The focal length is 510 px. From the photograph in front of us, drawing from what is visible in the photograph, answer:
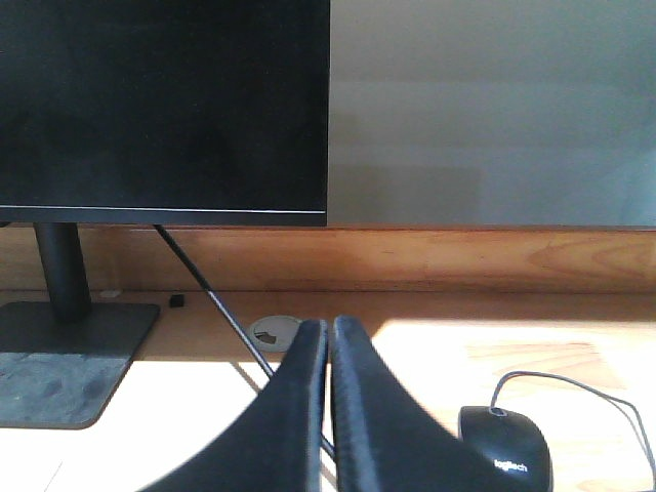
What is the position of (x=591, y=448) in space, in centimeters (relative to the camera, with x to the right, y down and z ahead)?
(19.9, 16.7, 38.8)

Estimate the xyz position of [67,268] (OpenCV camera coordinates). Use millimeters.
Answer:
(-262, 40, 511)

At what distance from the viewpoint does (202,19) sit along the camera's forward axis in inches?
13.59

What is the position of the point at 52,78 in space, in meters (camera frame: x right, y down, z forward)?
(-0.195, -0.106, 0.361)

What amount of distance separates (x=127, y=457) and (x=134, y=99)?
26.0 centimetres

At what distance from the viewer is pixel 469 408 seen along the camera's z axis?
0.393 meters

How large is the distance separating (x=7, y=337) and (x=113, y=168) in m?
0.249

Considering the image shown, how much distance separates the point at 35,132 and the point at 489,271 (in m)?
0.482

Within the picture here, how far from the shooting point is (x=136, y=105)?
367 millimetres

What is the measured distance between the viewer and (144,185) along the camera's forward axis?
0.387 meters

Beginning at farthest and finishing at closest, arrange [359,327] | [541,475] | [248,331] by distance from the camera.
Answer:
[248,331], [541,475], [359,327]

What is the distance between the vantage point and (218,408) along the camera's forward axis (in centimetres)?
42.3

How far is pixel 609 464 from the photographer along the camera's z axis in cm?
37.4

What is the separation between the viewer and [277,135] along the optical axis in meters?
0.372

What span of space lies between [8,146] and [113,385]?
0.213 metres

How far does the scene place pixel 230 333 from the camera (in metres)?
0.523

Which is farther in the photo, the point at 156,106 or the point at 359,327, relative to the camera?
the point at 156,106

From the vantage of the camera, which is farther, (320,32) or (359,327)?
(320,32)

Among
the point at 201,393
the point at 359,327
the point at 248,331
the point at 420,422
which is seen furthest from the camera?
the point at 248,331

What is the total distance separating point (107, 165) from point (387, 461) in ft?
1.217

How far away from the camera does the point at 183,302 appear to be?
1.886 ft

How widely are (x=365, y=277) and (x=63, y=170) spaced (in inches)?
13.49

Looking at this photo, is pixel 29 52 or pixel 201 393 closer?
pixel 29 52
